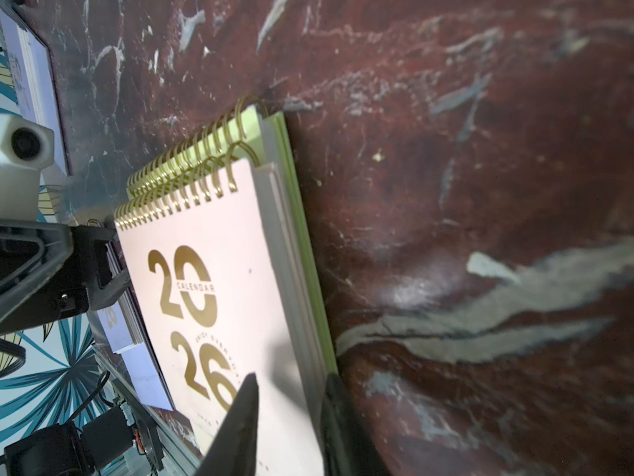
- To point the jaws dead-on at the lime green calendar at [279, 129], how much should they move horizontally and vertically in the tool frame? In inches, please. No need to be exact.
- 0 in to the left, then 3 in up
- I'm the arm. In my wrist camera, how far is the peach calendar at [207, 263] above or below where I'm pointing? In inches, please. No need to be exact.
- 1 in up
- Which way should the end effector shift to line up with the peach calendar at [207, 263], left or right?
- Left
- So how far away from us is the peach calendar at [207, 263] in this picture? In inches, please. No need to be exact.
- 5 in
